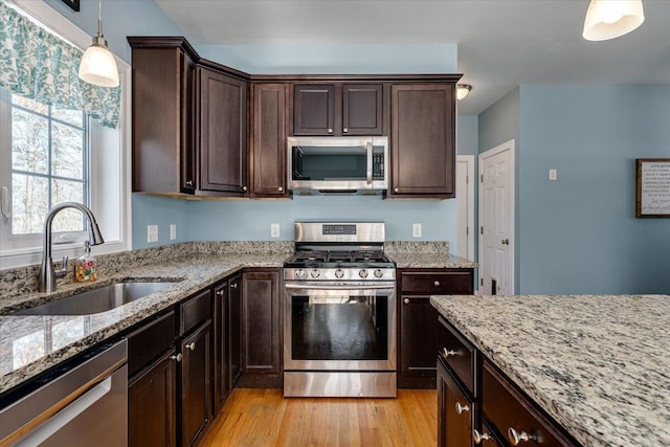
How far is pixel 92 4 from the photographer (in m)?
1.77

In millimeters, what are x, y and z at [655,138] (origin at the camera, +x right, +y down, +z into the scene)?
(3432, -907, 3607)

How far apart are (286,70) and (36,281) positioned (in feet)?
7.55

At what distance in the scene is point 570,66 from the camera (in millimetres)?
3209

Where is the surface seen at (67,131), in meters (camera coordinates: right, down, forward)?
(-1.39, -0.48, 1.75)

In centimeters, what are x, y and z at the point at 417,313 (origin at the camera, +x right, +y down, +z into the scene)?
(56, 62, 232)

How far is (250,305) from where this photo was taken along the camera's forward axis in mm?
2322

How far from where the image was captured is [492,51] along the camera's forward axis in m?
2.96

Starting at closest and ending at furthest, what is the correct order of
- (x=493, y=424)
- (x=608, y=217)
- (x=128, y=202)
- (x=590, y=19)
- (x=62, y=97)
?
(x=493, y=424)
(x=590, y=19)
(x=62, y=97)
(x=128, y=202)
(x=608, y=217)

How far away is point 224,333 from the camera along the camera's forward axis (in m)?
2.02

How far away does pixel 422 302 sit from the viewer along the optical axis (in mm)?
2318

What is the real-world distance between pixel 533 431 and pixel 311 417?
1.71 metres

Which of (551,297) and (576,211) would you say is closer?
(551,297)

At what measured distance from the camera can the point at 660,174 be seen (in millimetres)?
3572

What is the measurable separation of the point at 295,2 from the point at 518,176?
283cm

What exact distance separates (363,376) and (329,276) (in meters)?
0.71

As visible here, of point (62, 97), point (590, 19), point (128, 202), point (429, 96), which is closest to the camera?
point (590, 19)

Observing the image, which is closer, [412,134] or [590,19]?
[590,19]

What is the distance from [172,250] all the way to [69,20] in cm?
150

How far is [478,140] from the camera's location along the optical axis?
477cm

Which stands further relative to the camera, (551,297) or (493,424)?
(551,297)

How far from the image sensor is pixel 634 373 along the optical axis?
647 mm

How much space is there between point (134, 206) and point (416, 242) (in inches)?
83.7
